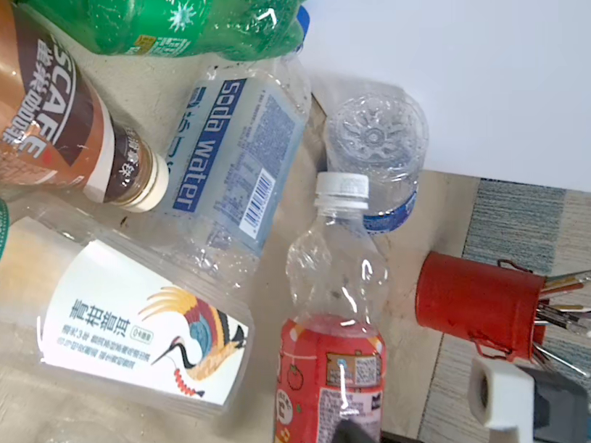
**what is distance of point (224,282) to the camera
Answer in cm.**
25.2 cm

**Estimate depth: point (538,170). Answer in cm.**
39.2 cm

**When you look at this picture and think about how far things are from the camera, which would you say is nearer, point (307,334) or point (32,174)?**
point (32,174)

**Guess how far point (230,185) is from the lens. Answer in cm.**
24.4 cm

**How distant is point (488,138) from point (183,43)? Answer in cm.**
24.2 cm

